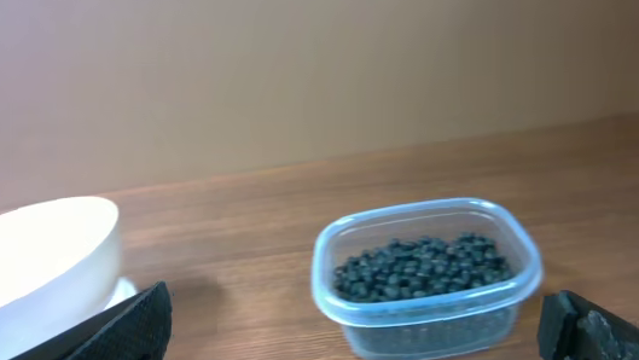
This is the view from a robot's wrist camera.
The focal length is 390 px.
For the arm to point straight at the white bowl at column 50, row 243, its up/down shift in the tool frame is 15.4 cm down.
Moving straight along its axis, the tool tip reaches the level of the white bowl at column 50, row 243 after 23.6 cm.
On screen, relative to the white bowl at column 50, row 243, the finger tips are lower.
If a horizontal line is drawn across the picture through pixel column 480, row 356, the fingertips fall above it.
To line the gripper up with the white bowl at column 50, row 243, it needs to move 30.4 cm left.
